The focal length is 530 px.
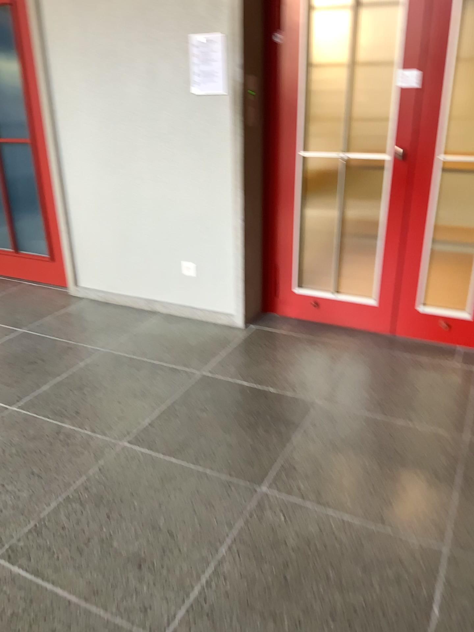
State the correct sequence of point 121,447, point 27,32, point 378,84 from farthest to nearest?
1. point 27,32
2. point 378,84
3. point 121,447

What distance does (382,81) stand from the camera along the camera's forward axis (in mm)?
2846

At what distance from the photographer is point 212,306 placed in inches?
139

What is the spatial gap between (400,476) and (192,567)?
2.97 ft

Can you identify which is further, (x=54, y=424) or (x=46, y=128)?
(x=46, y=128)

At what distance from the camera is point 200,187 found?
129 inches

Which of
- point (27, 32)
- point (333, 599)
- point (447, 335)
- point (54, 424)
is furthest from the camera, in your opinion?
point (27, 32)

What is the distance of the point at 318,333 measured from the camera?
3.38m

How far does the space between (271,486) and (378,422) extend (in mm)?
675

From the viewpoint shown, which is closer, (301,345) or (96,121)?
(301,345)

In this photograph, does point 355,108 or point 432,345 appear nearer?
point 355,108

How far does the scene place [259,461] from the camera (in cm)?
221

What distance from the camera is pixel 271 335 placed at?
3344mm

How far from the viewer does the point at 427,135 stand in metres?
2.80

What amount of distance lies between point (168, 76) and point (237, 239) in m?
1.04

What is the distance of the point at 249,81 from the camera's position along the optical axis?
9.74 ft

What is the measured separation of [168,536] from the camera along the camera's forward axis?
6.06ft

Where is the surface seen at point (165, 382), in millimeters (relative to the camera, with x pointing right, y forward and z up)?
(-389, 2826, -367)

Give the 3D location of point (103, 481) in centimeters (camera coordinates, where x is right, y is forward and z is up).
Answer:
(-54, 211, -67)

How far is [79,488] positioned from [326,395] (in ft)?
4.18

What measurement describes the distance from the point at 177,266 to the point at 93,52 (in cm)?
142

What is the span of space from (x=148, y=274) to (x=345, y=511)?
2269 millimetres

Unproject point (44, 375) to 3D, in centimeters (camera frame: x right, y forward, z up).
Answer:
(-107, 291, -34)
